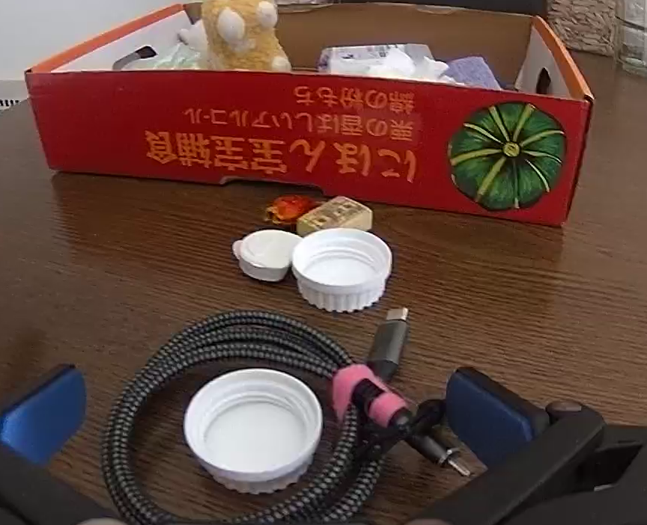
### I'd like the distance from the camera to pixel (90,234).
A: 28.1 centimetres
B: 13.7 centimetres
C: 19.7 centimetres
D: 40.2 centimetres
A

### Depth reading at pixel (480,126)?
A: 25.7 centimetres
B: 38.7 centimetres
A

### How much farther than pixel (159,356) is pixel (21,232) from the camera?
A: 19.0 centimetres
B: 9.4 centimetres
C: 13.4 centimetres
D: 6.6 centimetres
B

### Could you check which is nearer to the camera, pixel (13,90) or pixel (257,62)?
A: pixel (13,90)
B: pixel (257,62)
B

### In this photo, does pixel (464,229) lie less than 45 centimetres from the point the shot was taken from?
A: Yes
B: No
A

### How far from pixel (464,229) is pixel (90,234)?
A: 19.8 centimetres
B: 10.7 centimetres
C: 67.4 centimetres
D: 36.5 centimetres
A

